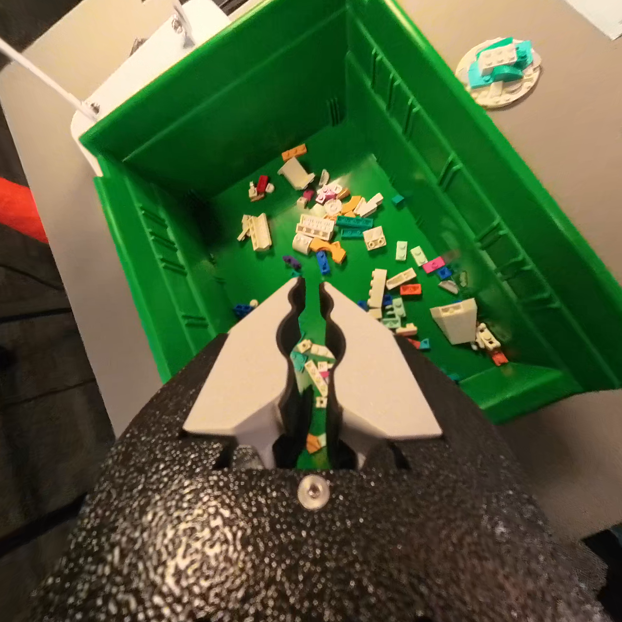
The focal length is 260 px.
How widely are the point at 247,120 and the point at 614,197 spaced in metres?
0.295

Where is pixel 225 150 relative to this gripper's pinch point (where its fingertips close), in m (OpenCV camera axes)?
(-0.076, -0.127, 0.079)

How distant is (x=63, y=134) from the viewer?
12.83 inches

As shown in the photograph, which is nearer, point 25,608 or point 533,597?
point 533,597

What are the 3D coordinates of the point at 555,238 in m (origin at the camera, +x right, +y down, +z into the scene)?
(0.113, -0.033, 0.120)

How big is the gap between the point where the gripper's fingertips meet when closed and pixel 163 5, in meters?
0.431

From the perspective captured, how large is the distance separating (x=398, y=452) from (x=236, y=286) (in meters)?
0.221

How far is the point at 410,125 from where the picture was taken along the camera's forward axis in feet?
0.570

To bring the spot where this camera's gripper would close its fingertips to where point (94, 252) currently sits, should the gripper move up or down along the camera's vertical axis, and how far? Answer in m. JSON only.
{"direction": "up", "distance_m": 0.051}

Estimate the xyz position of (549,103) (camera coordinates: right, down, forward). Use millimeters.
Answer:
(199, -173, 217)

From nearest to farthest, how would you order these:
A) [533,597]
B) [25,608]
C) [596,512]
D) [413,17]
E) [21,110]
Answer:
[533,597]
[596,512]
[413,17]
[21,110]
[25,608]

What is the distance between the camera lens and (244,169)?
25.7 centimetres

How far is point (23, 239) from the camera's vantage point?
1.359 m

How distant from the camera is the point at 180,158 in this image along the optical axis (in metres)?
0.220

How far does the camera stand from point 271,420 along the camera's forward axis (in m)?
0.068

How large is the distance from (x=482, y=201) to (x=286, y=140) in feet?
0.611

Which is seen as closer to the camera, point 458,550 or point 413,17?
point 458,550

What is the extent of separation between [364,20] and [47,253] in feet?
5.858

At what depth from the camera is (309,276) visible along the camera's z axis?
0.240 metres

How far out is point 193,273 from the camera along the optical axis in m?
0.215

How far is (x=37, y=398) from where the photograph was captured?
122.3 centimetres

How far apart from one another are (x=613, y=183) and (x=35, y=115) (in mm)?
628

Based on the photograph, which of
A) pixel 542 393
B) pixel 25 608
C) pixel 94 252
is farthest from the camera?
pixel 25 608

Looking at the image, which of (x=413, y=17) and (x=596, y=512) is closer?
(x=596, y=512)

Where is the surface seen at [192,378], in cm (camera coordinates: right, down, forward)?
(-3.5, 2.0, 7.8)

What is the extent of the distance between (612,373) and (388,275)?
141mm

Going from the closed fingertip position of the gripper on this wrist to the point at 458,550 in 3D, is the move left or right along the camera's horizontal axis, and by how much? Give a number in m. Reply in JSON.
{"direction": "right", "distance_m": 0.024}
